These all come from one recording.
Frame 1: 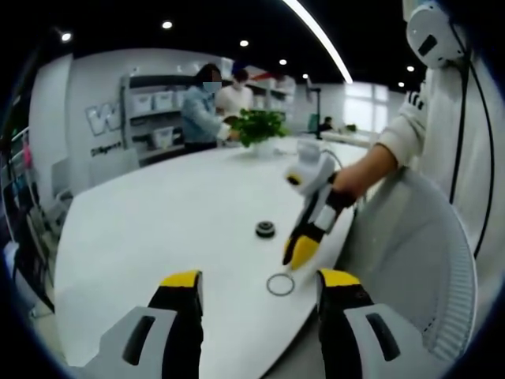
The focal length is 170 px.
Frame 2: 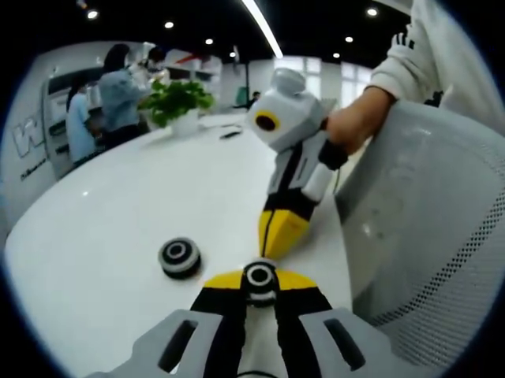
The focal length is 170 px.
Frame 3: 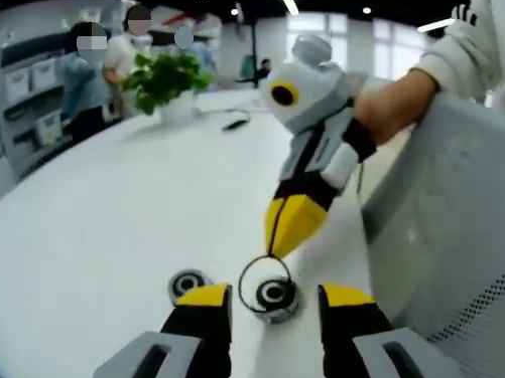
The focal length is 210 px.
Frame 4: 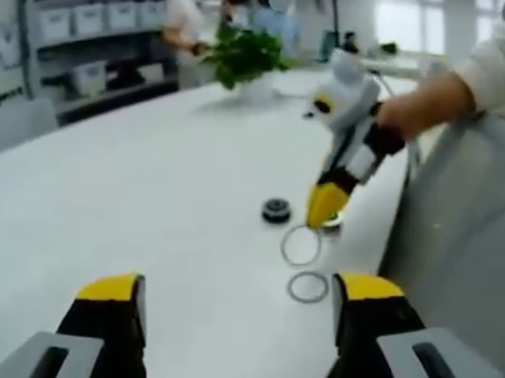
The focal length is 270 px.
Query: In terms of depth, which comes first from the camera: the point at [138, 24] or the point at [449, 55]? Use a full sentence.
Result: In this photo, of the point at [138, 24] and the point at [449, 55], the one closer to the camera is the point at [138, 24].
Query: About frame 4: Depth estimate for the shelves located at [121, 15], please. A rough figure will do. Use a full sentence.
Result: The distance between the lens and the shelves located at [121, 15] is 70 inches.
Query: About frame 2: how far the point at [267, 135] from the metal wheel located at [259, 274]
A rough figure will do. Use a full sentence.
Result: The distance separating the point at [267, 135] and the metal wheel located at [259, 274] is roughly 6 inches.
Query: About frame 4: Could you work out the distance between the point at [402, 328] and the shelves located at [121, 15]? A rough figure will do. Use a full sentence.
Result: The straight-line distance between the point at [402, 328] and the shelves located at [121, 15] is 101 inches.
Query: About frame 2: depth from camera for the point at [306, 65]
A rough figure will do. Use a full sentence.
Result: From where the picture was taken, the point at [306, 65] is about 149 inches away.
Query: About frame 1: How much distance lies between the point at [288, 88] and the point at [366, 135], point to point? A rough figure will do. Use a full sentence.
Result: distance from the point at [288, 88] to the point at [366, 135] is roughly 105 inches
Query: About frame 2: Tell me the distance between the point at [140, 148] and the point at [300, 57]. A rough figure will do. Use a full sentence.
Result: The real-world distance between the point at [140, 148] and the point at [300, 57] is approximately 210 inches.
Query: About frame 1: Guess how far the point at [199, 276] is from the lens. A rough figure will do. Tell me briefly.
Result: The point at [199, 276] sits 4 inches from the camera.
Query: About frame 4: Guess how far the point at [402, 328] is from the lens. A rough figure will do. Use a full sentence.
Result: The estimated depth of the point at [402, 328] from the camera is 3 inches.
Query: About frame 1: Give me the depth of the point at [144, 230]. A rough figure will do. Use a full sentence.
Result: In camera coordinates, the point at [144, 230] has a depth of 14 inches.
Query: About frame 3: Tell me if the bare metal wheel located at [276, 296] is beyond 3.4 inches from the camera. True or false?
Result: true
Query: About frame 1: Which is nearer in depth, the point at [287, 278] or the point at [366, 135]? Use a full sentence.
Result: Depth-wise, of the point at [287, 278] and the point at [366, 135], the nearer is the point at [287, 278].
